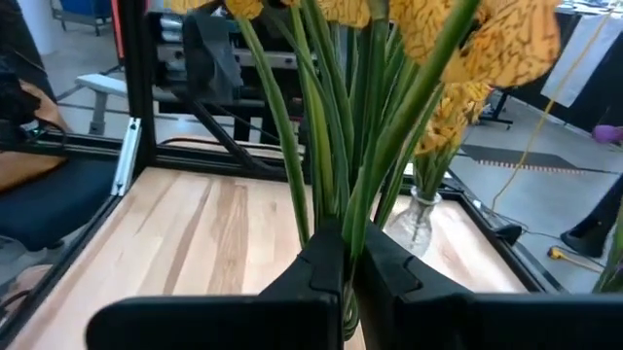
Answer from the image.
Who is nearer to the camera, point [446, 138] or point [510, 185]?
Point [446, 138]
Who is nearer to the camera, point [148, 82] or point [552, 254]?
Point [148, 82]
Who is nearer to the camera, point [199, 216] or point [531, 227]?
Point [199, 216]
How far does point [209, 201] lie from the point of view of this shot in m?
Approx. 0.617 metres
